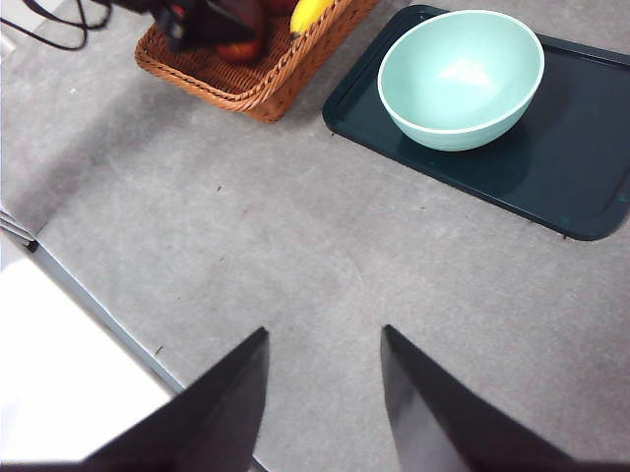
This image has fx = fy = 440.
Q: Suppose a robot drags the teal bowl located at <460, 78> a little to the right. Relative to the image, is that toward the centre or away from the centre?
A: away from the centre
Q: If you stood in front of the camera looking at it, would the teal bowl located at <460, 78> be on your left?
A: yes
